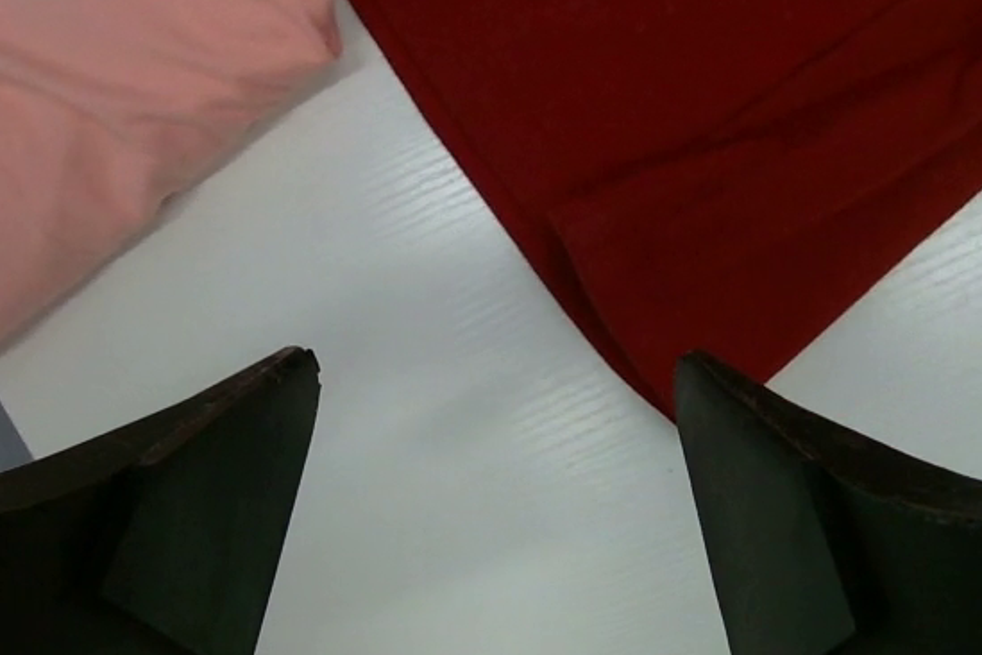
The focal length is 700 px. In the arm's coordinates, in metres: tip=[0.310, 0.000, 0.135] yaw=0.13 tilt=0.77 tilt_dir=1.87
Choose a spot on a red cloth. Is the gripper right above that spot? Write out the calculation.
Red cloth: at (719, 72)
Where the gripper would land: (553, 281)
Error right in the picture ~ 0.059 m
Error up in the picture ~ 0.076 m
Picture right, in the arm's axes = (cos(yaw), sin(yaw)) = (cos(0.13), sin(0.13)) = (0.992, 0.130)
Picture up, in the arm's axes = (-sin(yaw), cos(yaw)) = (-0.130, 0.992)
Move = error right * picture right + error up * picture up = 0.059 * (0.992, 0.130) + 0.076 * (-0.130, 0.992) = (0.049, 0.083) m
Target = tip + move = (0.310, 0.000) + (0.049, 0.083) = (0.359, 0.083) m
Length of the move = sqrt(0.049**2 + 0.083**2) = 0.096 m
Lined up (within 0.02 m)? 0.096 >= 0.02, so no
